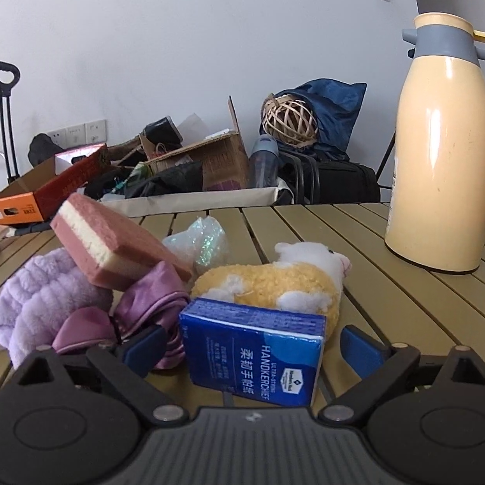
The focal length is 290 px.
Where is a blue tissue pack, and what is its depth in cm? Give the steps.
Position in the image: (252, 359)
Endpoints: (184, 343), (321, 364)
Size in pixels = √((321 - 184)² + (364 - 343)²) = 139 px
Physical size ≈ 6.7 cm
Depth = focal length × physical size / size in pixels = 290 × 6.7 / 139 = 14.0 cm
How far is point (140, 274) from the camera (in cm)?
16.7
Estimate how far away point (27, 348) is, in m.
0.125
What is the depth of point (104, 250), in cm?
14.7
